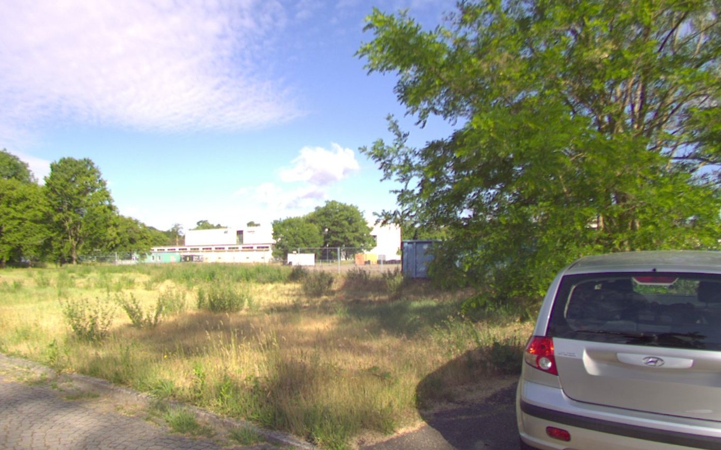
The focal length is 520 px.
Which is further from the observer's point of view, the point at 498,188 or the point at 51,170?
the point at 51,170

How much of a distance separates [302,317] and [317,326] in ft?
4.46

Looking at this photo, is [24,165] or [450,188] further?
[24,165]

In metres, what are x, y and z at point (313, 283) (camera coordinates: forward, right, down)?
(19.88, -1.81, 2.18)

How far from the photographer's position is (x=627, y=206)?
8.56 meters

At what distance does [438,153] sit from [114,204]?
49373 millimetres

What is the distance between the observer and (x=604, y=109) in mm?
10425

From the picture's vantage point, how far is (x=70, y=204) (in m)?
49.1

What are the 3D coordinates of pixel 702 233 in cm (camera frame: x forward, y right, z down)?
(671, 399, 11)

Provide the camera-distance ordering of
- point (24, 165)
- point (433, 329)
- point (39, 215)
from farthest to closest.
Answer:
point (24, 165) > point (39, 215) > point (433, 329)

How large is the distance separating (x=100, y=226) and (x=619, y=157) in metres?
51.1

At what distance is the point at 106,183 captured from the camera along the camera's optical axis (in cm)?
5297

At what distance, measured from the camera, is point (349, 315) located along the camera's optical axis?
11.2 m

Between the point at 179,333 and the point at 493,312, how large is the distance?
19.1 feet

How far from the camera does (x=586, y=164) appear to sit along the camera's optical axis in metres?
7.18

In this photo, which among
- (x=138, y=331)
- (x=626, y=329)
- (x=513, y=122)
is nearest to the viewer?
(x=626, y=329)

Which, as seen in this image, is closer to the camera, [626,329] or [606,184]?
[626,329]

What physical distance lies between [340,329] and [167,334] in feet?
11.4

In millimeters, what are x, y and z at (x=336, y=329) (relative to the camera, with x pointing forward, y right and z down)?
(9651, -445, 1879)

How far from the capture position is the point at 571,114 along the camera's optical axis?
6.97 m

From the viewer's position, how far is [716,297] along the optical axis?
13.8 feet

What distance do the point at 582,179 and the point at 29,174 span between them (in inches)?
3372

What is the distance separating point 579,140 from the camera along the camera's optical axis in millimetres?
7224
